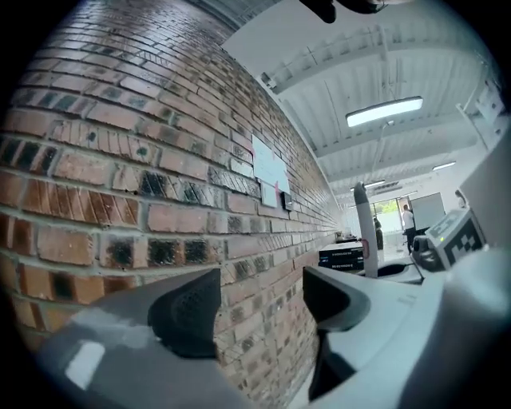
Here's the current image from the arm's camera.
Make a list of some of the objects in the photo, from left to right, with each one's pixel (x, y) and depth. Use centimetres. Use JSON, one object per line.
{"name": "black wall switch", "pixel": [287, 200], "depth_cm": 56.3}
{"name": "black box", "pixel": [353, 249], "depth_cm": 76.0}
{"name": "black box", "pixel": [354, 265], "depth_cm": 69.2}

